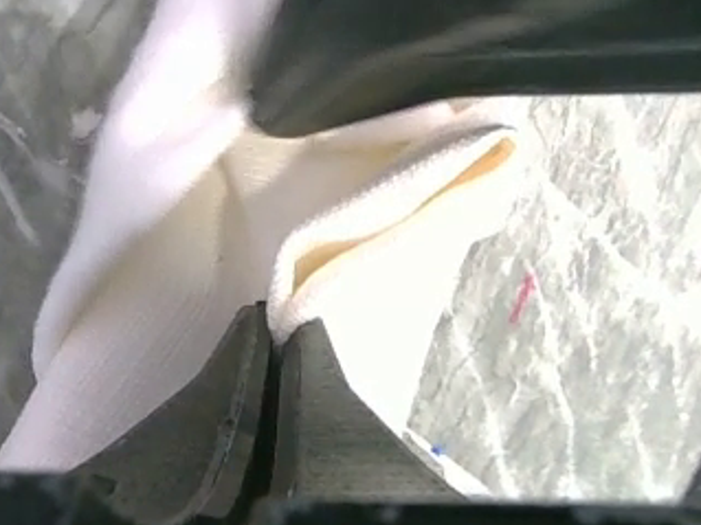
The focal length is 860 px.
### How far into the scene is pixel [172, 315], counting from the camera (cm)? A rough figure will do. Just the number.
14

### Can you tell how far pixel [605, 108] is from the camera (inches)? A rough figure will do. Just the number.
10

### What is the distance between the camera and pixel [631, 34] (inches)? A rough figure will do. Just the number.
4

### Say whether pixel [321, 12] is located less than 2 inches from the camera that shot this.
no

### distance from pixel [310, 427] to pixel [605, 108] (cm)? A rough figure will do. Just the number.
18

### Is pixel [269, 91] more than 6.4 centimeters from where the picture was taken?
yes

